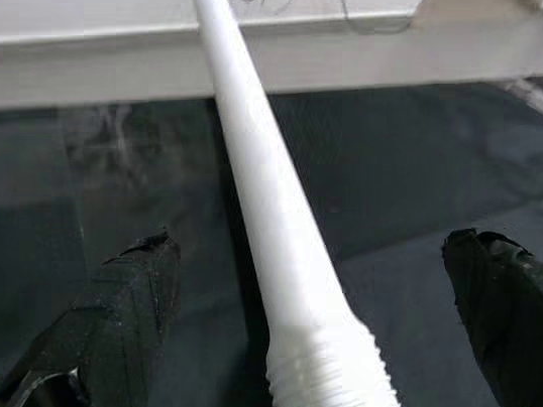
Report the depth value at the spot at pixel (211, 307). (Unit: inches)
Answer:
~8.5 inches
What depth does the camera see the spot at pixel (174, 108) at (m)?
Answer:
~0.294 metres
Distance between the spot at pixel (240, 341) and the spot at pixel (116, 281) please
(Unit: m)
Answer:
~0.145 metres
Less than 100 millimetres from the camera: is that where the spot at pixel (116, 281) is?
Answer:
Yes
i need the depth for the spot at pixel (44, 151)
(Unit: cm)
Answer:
~24.2 centimetres
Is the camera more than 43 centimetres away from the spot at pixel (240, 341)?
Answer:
No
